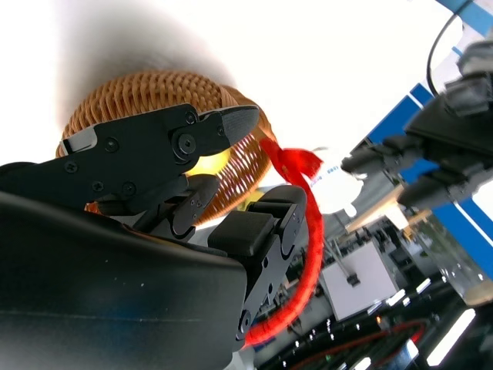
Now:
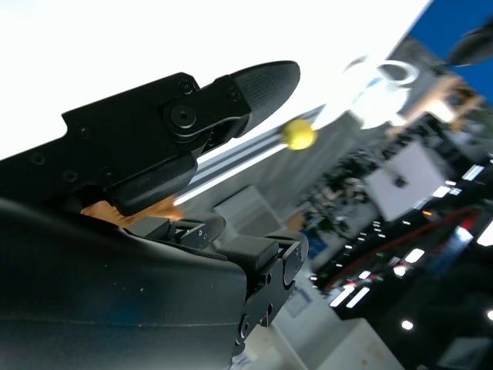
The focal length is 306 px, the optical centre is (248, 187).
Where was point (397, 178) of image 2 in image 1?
[350, 275]
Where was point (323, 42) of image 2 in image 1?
[291, 123]
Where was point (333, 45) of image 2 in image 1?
[299, 128]
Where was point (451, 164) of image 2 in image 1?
[404, 274]
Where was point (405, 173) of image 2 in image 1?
[358, 270]
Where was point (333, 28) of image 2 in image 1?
[301, 113]
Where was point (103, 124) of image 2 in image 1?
on the gripper
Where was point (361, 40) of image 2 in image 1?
[326, 132]
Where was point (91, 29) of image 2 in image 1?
[50, 38]
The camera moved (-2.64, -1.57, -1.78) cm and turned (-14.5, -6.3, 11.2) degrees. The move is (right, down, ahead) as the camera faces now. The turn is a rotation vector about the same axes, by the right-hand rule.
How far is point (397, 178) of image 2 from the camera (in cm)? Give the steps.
Match in image 1: (350, 275)
Lens distortion: small
Without the rotation = (350, 275) rotated by (14.5, 6.3, -11.2) degrees = (393, 173)
Shift in y = 173 − 178 = -5 px, too small to triangulate
Depth by eye ≈ 128.8 cm
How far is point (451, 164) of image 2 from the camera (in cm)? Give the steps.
Match in image 1: (404, 274)
Lens distortion: small
Without the rotation = (404, 274) rotated by (14.5, 6.3, -11.2) degrees = (451, 162)
Shift in y = 162 − 164 = -2 px, too small to triangulate
Depth by eye ≈ 377.3 cm
